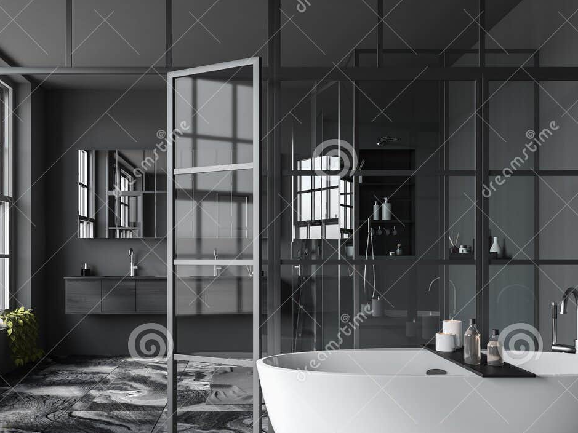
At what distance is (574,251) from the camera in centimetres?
417

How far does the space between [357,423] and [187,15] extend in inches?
139

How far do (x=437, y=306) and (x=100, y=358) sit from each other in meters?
4.50

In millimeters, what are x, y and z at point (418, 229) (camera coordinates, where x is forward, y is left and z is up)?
(4194, -722, -77)

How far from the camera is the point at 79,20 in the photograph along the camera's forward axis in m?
5.45

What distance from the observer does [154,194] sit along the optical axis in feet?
25.1

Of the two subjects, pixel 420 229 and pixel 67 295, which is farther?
pixel 67 295

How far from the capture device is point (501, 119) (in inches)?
165

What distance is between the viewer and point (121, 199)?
7.72 m

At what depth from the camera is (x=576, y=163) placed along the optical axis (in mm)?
4238

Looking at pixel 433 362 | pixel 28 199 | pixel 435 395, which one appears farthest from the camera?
pixel 28 199

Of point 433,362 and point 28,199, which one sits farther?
point 28,199

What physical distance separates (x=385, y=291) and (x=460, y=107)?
1126 millimetres

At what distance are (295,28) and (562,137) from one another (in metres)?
2.19

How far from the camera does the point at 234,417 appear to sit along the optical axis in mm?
4584

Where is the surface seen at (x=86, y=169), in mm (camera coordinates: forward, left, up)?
(7688, 2120, 493)

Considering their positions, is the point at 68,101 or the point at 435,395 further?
the point at 68,101

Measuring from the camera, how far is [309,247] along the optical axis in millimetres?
4189

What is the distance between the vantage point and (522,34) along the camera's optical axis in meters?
4.55

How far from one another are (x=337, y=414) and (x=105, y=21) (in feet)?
12.1

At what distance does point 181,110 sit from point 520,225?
78.3 inches

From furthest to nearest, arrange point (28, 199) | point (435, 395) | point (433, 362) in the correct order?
point (28, 199) > point (433, 362) > point (435, 395)

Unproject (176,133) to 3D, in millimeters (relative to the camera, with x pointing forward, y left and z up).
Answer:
(4119, 623, 458)
